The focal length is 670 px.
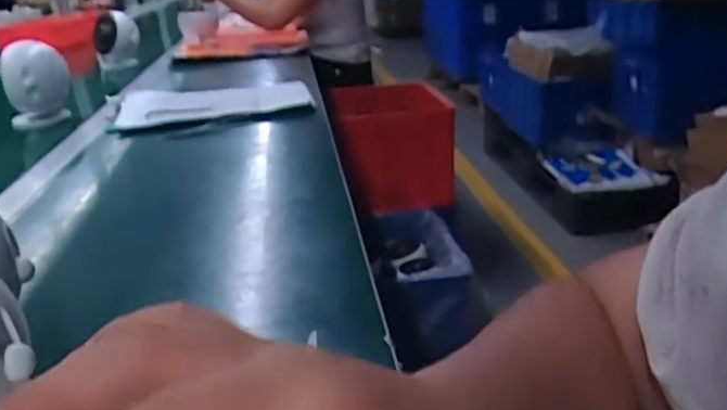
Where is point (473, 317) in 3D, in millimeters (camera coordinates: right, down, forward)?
(263, 268, 1600)

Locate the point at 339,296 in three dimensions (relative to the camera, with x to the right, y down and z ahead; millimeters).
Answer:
(-18, 66, 478)

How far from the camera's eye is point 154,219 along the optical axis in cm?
69.0

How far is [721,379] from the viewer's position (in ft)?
0.791

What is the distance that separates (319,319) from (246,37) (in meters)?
1.502

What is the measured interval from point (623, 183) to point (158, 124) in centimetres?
185.3

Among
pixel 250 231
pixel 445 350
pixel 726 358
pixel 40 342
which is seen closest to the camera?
pixel 726 358

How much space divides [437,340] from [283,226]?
992 millimetres

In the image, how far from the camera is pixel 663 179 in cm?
231.3

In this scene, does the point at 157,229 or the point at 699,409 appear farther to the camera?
the point at 157,229

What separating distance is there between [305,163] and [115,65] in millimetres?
914

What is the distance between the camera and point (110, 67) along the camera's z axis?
1544 mm

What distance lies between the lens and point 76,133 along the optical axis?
1076mm

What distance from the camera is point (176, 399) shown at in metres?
0.141

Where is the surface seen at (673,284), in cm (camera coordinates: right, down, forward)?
(12.3, 3.2, 26.7)

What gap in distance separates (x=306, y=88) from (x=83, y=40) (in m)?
1.282

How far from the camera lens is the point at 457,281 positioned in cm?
156.4

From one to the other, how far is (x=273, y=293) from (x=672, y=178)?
7.057 feet

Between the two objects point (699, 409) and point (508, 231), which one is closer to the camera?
point (699, 409)

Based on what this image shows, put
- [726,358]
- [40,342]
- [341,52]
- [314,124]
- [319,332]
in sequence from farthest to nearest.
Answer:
[341,52] → [314,124] → [40,342] → [319,332] → [726,358]

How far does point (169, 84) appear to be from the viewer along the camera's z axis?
160.5 centimetres

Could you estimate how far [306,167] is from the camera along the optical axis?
31.30 inches

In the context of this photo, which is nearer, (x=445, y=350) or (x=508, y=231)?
(x=445, y=350)
